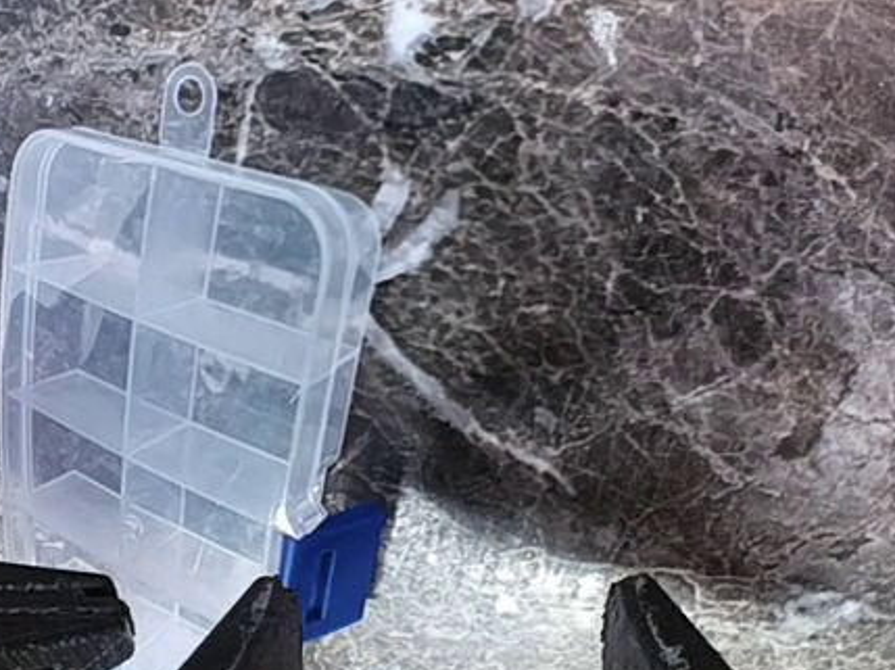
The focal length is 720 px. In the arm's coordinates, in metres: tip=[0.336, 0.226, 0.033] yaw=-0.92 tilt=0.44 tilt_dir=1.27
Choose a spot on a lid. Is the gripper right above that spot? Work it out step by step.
Lid: pixel (188, 291)
Where the gripper would land: (487, 544)
Gap right in the picture ≈ -0.055 m
Gap up in the picture ≈ 0.042 m
Picture right, in the arm's axes = (cos(yaw), sin(yaw)) = (cos(-0.92), sin(-0.92)) = (0.606, -0.796)
Picture up, in the arm's axes = (-sin(yaw), cos(yaw)) = (0.796, 0.606)
Move = gap right × picture right + gap up × picture up = -0.055 × (0.606, -0.796) + 0.042 × (0.796, 0.606) = (0.000, 0.069) m
Target = tip + move = (0.336, 0.226) + (0.000, 0.069) = (0.336, 0.295) m
Distance to move = √(0.000² + 0.069²) = 0.069 m
Lined up (within 0.02 m)? 0.069 ≥ 0.02, so no
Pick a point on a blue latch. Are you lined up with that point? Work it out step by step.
Blue latch: pixel (328, 566)
Where the gripper would land: (487, 544)
Gap right in the picture ≈ -0.023 m
Gap up in the picture ≈ -0.001 m
Picture right, in the arm's axes = (cos(yaw), sin(yaw)) = (cos(-0.92), sin(-0.92)) = (0.606, -0.796)
Picture up, in the arm's axes = (-sin(yaw), cos(yaw)) = (0.796, 0.606)
Move = gap right × picture right + gap up × picture up = -0.023 × (0.606, -0.796) + (-0.001) × (0.796, 0.606) = (-0.015, 0.018) m
Target = tip + move = (0.336, 0.226) + (-0.015, 0.018) = (0.321, 0.244) m
Distance to move = √((-0.015)² + 0.018²) = 0.023 m
Lined up (within 0.02 m)? 0.023 ≥ 0.02, so no
